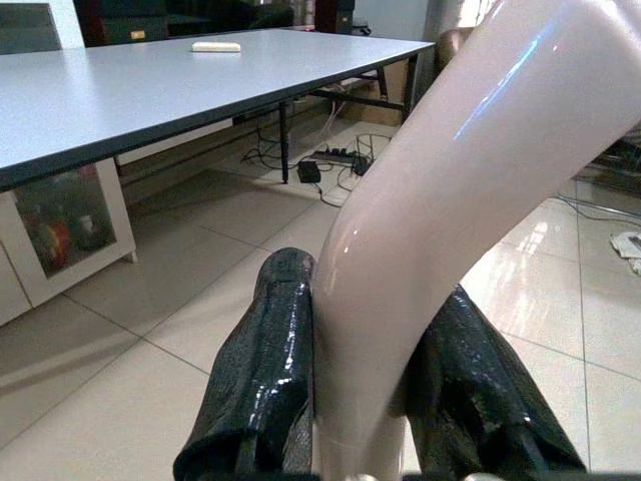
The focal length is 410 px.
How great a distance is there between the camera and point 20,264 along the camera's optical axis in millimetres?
980

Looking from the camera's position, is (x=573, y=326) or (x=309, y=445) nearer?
(x=309, y=445)

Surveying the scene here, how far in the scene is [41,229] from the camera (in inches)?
40.45

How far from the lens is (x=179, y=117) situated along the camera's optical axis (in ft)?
1.633

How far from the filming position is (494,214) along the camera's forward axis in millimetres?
60

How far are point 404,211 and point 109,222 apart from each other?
128.0 centimetres

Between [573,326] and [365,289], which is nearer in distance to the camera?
[365,289]

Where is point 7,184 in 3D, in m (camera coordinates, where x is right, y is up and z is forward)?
(-0.281, 0.047, 0.361)

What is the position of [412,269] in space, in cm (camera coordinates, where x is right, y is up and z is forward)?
(1.4, -0.5, 6.0)

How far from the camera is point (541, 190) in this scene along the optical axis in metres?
0.061

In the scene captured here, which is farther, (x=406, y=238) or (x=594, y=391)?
(x=594, y=391)

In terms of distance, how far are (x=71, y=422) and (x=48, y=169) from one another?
69.1cm

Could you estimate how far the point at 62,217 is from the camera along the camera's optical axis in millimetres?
1072

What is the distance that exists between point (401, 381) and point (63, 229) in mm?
1234

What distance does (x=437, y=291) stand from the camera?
0.205 feet

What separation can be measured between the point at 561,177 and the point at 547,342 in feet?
3.882

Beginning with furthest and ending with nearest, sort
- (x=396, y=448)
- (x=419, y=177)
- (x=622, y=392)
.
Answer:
(x=622, y=392) → (x=396, y=448) → (x=419, y=177)

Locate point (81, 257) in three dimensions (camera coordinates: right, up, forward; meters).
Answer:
(-0.678, -0.056, 1.138)

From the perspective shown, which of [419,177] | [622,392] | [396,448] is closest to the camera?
[419,177]

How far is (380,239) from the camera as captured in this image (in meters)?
0.060

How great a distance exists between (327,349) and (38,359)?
1152mm

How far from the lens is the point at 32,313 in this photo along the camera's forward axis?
1.086 meters

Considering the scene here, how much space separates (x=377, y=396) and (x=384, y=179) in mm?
38
